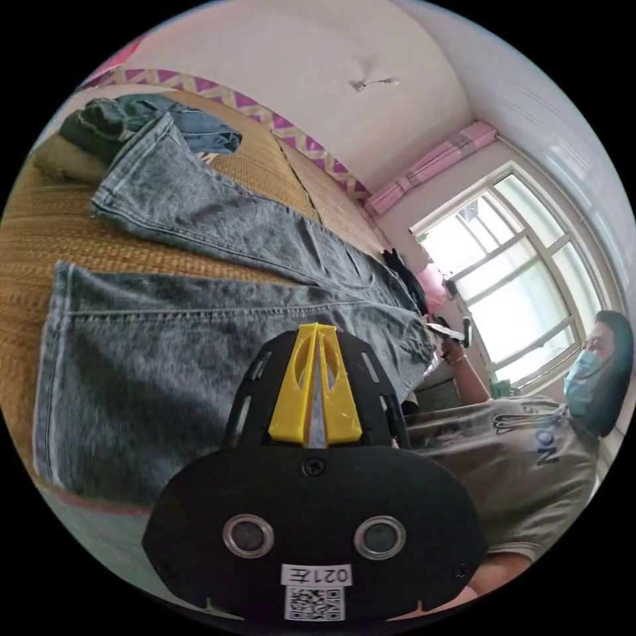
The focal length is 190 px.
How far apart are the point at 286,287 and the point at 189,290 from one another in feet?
0.62

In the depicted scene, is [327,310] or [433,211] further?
[433,211]

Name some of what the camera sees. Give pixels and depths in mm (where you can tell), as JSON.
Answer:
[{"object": "person", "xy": [523, 450]}, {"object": "grey jeans", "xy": [199, 344], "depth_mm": 209}, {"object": "window", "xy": [503, 278]}]

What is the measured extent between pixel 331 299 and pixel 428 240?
117.86 inches

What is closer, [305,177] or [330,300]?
[330,300]

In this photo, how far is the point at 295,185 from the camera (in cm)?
80.5

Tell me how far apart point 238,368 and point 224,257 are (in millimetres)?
187

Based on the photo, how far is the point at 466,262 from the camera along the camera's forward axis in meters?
2.24

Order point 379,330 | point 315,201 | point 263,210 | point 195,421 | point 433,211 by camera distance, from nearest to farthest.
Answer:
point 195,421 → point 263,210 → point 379,330 → point 315,201 → point 433,211

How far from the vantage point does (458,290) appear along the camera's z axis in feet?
7.52

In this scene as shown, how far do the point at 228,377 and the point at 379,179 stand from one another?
376.5cm

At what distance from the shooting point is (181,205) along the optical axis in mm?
234

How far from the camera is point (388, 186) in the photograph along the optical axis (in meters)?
2.54

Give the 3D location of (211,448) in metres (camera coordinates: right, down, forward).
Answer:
(-0.121, 0.138, 0.160)

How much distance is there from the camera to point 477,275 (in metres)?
2.13

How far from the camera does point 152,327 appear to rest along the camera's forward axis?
0.554 ft

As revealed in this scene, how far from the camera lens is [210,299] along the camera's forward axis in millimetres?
243

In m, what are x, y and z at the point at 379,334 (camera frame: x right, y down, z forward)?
(0.205, 0.034, 0.613)
